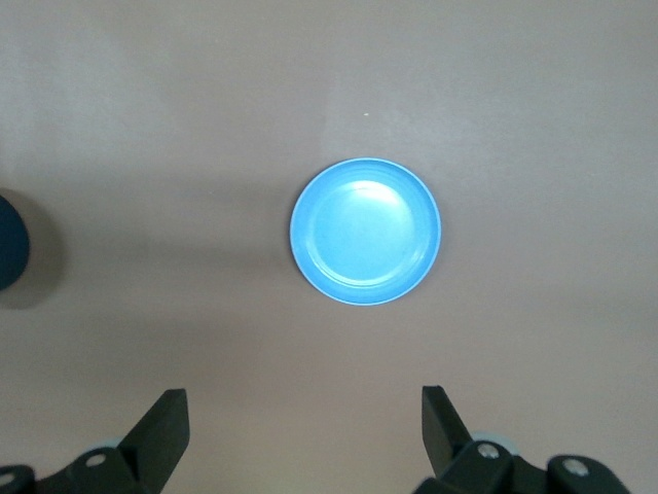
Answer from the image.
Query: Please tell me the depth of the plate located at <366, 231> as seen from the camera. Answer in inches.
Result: 21.1 inches, roughly.
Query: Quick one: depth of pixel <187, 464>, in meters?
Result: I'd estimate 0.625 meters.
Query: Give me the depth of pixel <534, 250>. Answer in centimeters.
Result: Its depth is about 54.8 centimeters.
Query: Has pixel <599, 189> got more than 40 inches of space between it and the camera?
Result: no
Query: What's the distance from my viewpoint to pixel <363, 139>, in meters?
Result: Its depth is about 0.519 meters.
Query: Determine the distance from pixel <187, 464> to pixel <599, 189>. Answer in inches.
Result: Best guess: 28.7 inches.
